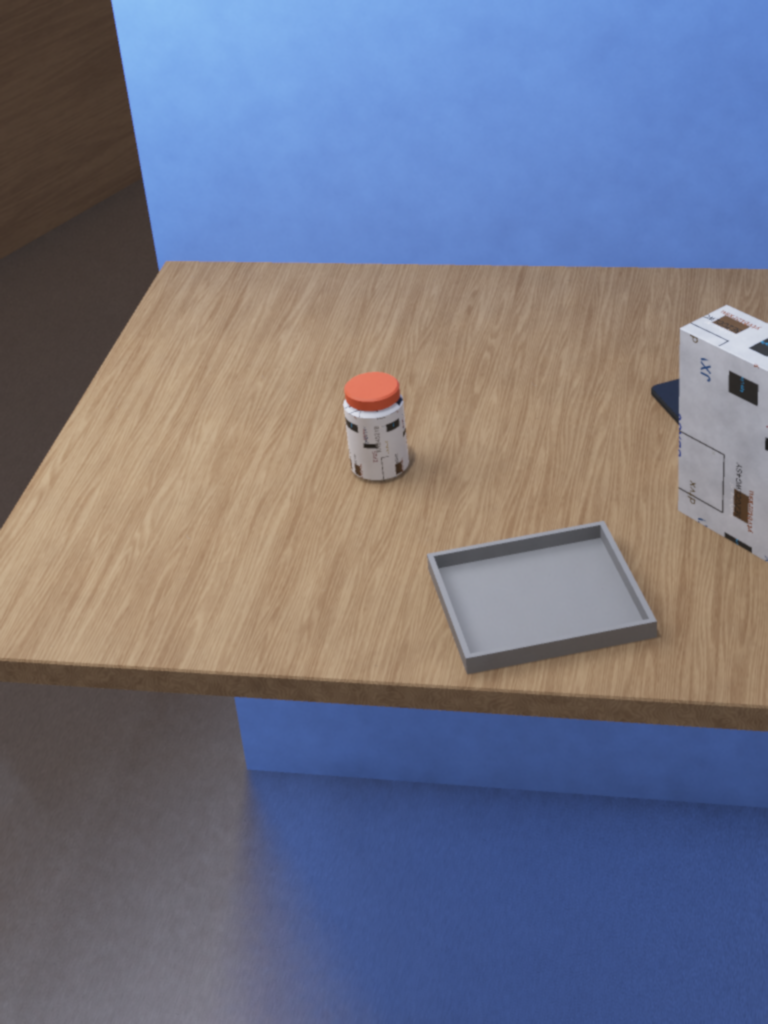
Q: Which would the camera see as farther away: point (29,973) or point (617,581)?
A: Point (29,973)
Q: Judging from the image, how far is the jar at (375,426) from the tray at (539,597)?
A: 0.27 m
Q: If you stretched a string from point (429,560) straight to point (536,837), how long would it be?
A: 1.06 m
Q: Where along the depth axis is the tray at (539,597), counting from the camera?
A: 1.69 m
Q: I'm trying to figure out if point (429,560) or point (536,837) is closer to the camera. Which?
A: Point (429,560)
